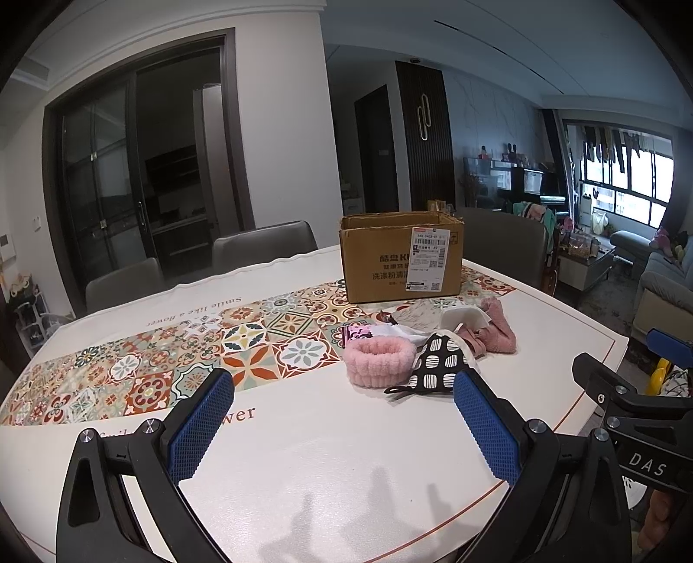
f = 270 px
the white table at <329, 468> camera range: 23 cm
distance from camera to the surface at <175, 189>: 297 cm
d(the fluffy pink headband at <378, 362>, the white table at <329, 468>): 13 cm
